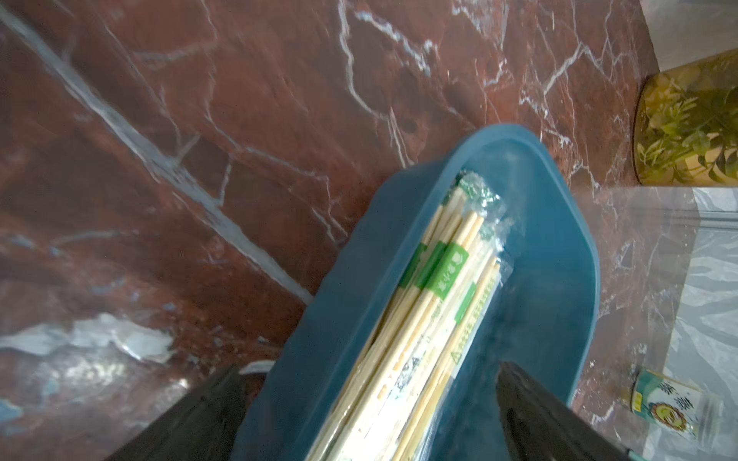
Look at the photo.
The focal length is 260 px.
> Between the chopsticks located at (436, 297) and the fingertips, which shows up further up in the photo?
the chopsticks located at (436, 297)
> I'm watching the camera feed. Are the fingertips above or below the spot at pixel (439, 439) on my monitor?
above
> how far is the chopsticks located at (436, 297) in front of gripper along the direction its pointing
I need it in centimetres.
3.9
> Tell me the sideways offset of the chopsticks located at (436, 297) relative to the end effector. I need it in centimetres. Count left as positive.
-3.5
